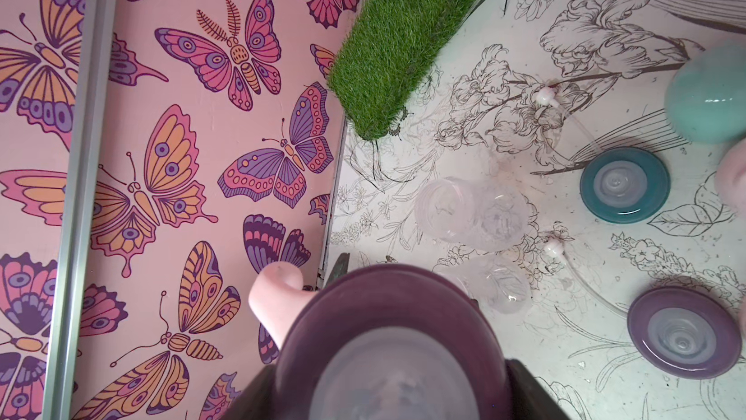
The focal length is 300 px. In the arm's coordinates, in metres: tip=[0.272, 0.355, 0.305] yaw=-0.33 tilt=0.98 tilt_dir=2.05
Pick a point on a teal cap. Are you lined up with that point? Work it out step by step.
Teal cap: pixel (723, 91)
Going straight down, the gripper lands at: (392, 381)
Error right in the picture ~ 0.085 m
Error up in the picture ~ 0.149 m
Picture right, in the arm's axes = (cos(yaw), sin(yaw)) = (cos(-0.33), sin(-0.33)) = (0.946, -0.324)
Picture up, in the arm's axes = (-sin(yaw), cos(yaw)) = (0.324, 0.946)
Move = error right * picture right + error up * picture up = 0.085 * (0.946, -0.324) + 0.149 * (0.324, 0.946) = (0.129, 0.113) m
Target = tip + move = (0.272, 0.355) + (0.129, 0.113) = (0.401, 0.468) m
Distance to move = sqrt(0.129**2 + 0.113**2) = 0.171 m
Lined up (within 0.02 m)? 0.171 >= 0.02, so no
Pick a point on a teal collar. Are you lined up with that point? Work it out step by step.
Teal collar: pixel (624, 185)
Going straight down, the gripper lands at: (392, 381)
Error right in the picture ~ 0.020 m
Error up in the picture ~ 0.097 m
Picture right, in the arm's axes = (cos(yaw), sin(yaw)) = (cos(-0.33), sin(-0.33)) = (0.946, -0.324)
Picture up, in the arm's axes = (-sin(yaw), cos(yaw)) = (0.324, 0.946)
Move = error right * picture right + error up * picture up = 0.020 * (0.946, -0.324) + 0.097 * (0.324, 0.946) = (0.050, 0.085) m
Target = tip + move = (0.272, 0.355) + (0.050, 0.085) = (0.322, 0.440) m
Distance to move = sqrt(0.050**2 + 0.085**2) = 0.099 m
Lined up (within 0.02 m)? 0.099 >= 0.02, so no
